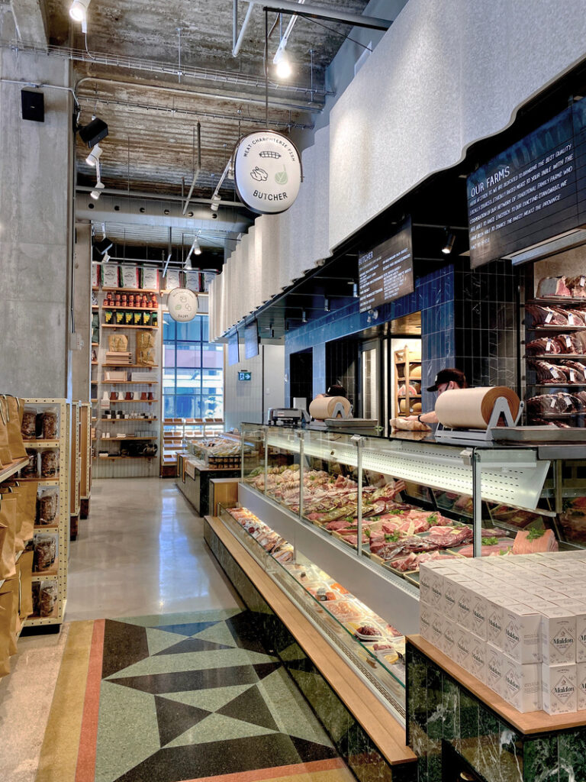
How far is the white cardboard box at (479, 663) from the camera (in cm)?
144.7
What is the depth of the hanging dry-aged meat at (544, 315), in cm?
519.9
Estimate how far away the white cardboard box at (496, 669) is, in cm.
137.4
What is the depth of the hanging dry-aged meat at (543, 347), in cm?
515.2
